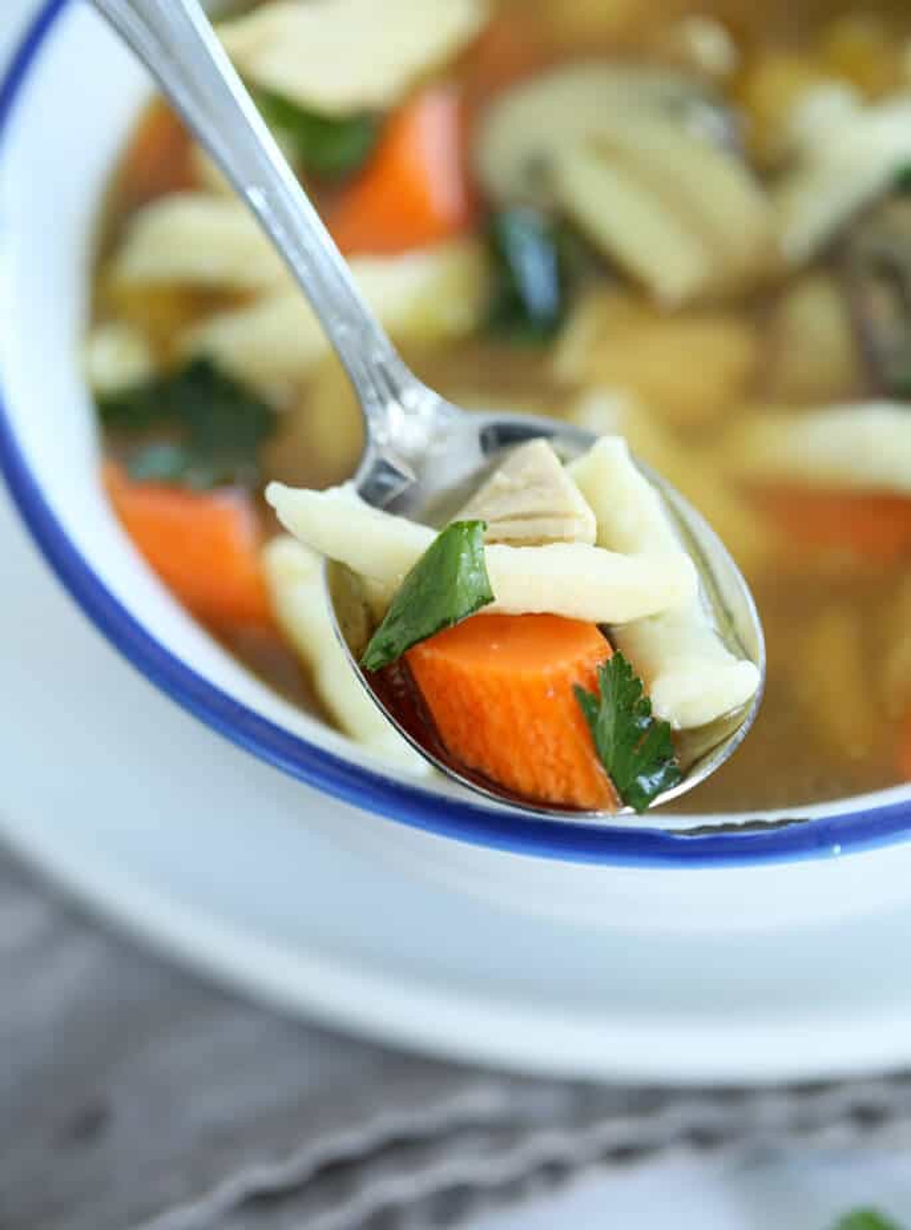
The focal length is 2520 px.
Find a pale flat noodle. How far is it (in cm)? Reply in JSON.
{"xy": [506, 567], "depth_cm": 27.5}
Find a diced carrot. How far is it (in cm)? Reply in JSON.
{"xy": [519, 702], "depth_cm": 27.6}
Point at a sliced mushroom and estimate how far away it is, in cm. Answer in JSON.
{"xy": [633, 173], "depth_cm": 36.7}
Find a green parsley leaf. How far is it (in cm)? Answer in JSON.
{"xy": [196, 424], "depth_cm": 35.1}
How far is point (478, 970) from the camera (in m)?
0.31
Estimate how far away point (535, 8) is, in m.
0.39
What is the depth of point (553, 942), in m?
0.31
